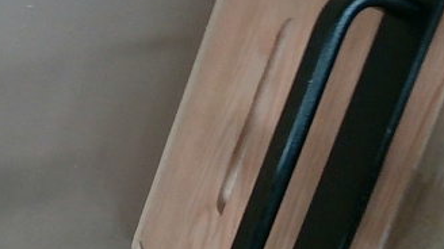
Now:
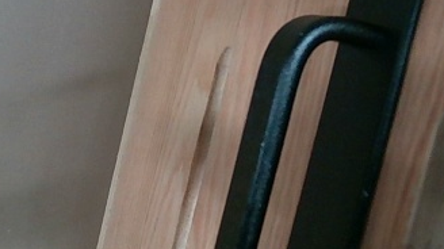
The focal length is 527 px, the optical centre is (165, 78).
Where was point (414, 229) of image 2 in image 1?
[423, 158]
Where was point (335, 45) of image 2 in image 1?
[380, 14]
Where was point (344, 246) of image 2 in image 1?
[366, 172]
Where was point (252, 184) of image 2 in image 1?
[298, 113]
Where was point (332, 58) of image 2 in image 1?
[376, 25]
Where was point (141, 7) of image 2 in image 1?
out of view
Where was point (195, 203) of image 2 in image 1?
[245, 150]
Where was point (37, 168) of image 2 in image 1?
[105, 115]
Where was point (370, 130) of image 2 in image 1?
[398, 82]
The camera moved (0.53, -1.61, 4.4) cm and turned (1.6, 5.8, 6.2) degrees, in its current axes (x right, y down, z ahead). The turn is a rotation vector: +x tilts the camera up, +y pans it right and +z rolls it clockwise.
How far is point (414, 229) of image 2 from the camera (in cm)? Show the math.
Match in image 1: (423, 158)
Lens distortion: small
With the camera's turn undone = (423, 158) rotated by (-1.6, -5.8, -6.2) degrees = (368, 145)
Disparity in y = 145 - 229 = -84 px
Pixels from centre = 145 - 78 = 67 px
Depth = (focal length * move down - pixels from centre * move ahead) / disparity = (527 * (-1.61) - 67 * 4.4) / (-84) = (-848.47 - 294.8) / (-84) = -1143.27 / (-84) = 13.6 cm
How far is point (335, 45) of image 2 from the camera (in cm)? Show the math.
Match in image 1: (380, 14)
Lens distortion: small
With the camera's turn undone = (380, 14) rotated by (-1.6, -5.8, -6.2) degrees = (313, 12)
Disparity in y = 12 - 45 = -33 px
Pixels from centre = 12 - 78 = -66 px
Depth = (focal length * move down - pixels from centre * move ahead) / disparity = (527 * (-1.61) - (-66) * 4.4) / (-33) = (-848.47 - (-290.4)) / (-33) = -558.07 / (-33) = 16.9 cm
